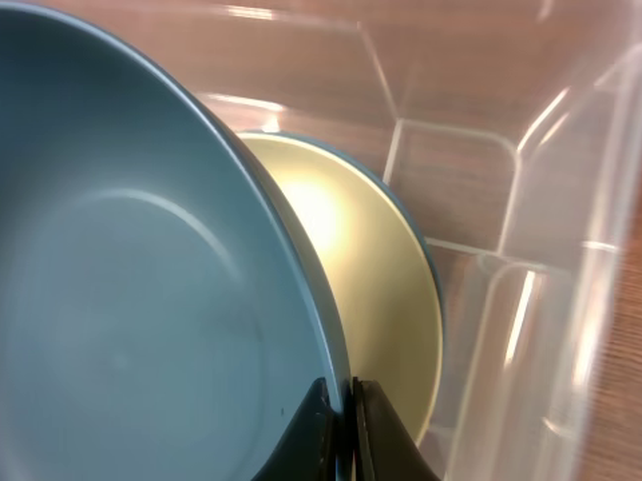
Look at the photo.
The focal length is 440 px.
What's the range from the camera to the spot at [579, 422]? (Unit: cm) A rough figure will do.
From the viewpoint of this photo, the spot at [579, 422] is 22 centimetres away.

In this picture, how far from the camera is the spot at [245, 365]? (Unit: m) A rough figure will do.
The distance between the lens and the spot at [245, 365] is 0.14 metres.

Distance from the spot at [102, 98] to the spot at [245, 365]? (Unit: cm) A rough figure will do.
The real-world distance between the spot at [245, 365] and the spot at [102, 98] is approximately 9 centimetres.

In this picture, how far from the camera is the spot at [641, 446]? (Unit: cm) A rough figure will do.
Measured from the camera, the spot at [641, 446] is 21 centimetres away.

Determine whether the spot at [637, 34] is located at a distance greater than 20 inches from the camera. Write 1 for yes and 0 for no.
0

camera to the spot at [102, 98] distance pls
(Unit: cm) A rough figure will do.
In camera coordinates, the spot at [102, 98] has a depth of 13 centimetres.

